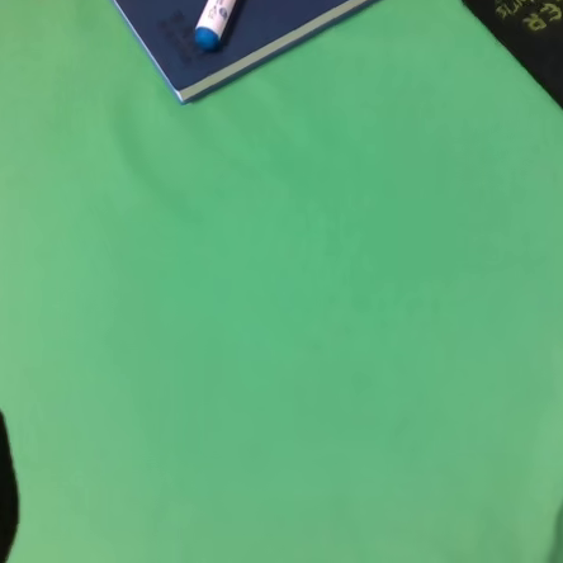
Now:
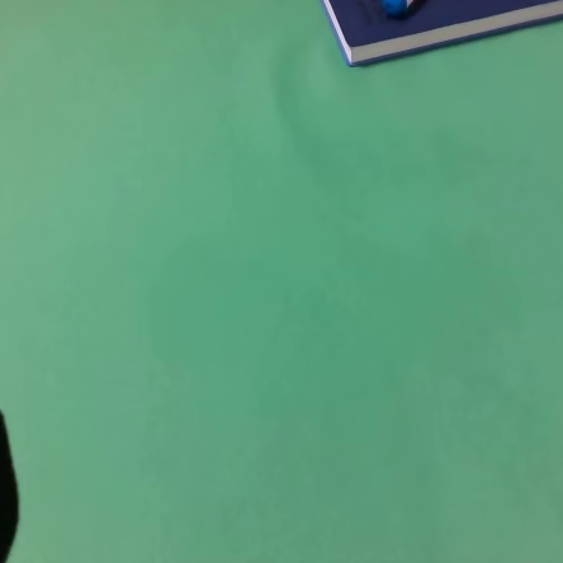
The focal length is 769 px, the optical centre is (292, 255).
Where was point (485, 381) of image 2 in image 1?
[363, 385]
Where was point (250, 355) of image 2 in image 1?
[168, 419]
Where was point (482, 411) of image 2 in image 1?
[366, 412]
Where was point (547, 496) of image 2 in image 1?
[427, 468]
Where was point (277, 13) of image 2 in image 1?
[98, 63]
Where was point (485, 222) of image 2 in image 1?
[334, 239]
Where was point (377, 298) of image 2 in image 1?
[261, 336]
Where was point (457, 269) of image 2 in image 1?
[321, 290]
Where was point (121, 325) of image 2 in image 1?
[49, 423]
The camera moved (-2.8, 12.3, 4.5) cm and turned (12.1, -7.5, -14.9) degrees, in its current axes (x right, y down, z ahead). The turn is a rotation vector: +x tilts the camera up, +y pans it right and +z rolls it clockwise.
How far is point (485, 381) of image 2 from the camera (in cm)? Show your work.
Same point in image 1: (363, 385)
Lens distortion: small
Corrected for the turn = (363, 385) rotated by (-12.1, 7.5, 14.9) degrees = (412, 593)
Shift in y = 593 − 381 = 212 px
Pixels from centre = 593 − 255 = 338 px
Depth = (focal length × move down − pixels from centre × move ahead) / shift = (769 × 12.3 − 338 × 4.5) / 212 = (9458.7 − 1521) / 212 = 7937.7 / 212 = 37.4 cm
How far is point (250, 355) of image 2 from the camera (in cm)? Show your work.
Same point in image 1: (168, 419)
Lens distortion: small
Corrected for the turn = (168, 419) rotated by (-12.1, 7.5, 14.9) degrees = (203, 566)
Shift in y = 566 − 355 = 211 px
Pixels from centre = 566 − 255 = 311 px
Depth = (focal length × move down − pixels from centre × move ahead) / shift = (769 × 12.3 − 311 × 4.5) / 211 = (9458.7 − 1399.5) / 211 = 8059.2 / 211 = 38.2 cm
